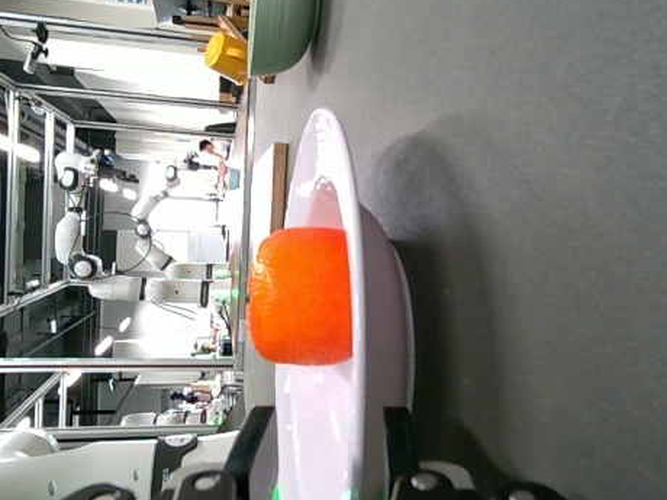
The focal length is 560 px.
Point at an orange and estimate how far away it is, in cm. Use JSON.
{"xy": [302, 296], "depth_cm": 22.4}
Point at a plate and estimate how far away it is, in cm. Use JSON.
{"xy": [319, 190], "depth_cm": 27.7}
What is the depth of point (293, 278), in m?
0.227
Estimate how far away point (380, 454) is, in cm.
16.0
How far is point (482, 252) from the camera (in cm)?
16.6
